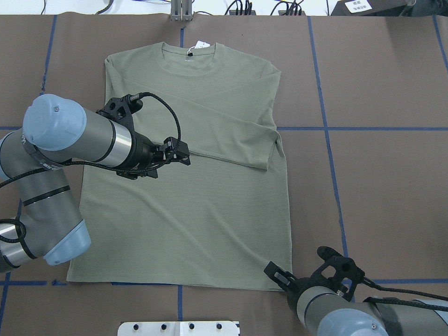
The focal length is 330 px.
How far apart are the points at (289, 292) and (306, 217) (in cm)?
27.2
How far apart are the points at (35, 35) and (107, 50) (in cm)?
23.7
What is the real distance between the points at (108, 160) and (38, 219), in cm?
13.7
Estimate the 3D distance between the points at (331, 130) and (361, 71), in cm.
23.8
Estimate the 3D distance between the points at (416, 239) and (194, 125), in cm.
61.9
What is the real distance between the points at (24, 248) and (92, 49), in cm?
69.5
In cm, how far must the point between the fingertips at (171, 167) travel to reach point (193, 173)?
15.3
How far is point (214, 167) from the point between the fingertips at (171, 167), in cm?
18.5
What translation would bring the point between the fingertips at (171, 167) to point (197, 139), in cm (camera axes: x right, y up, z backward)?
6.1, 7.5, -17.5
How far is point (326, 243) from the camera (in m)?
0.80
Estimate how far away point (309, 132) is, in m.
0.90
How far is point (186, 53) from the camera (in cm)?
98.3
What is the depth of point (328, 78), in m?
0.96
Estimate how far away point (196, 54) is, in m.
0.98
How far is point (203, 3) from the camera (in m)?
1.20
